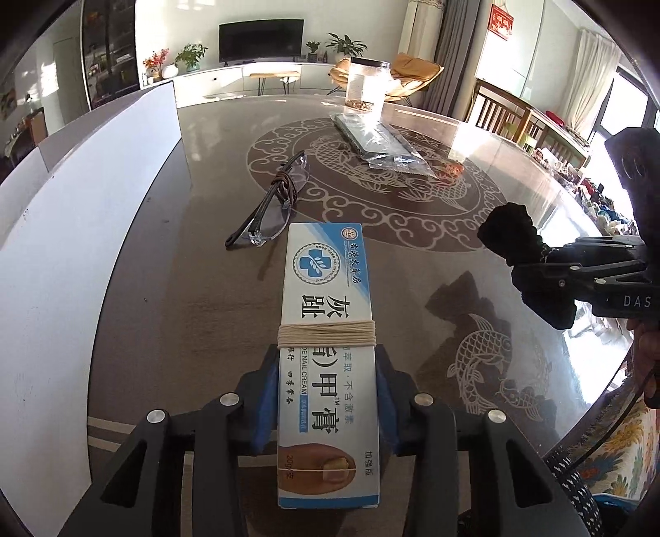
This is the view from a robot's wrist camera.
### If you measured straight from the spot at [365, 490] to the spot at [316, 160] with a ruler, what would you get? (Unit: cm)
29.4 centimeters

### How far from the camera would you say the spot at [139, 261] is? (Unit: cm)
16.5 centimeters

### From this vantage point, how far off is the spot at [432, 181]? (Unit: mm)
271 millimeters

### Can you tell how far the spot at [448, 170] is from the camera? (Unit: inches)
11.8 inches

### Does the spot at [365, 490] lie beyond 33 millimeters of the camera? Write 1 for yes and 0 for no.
1

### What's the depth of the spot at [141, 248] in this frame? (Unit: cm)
17.2 centimeters

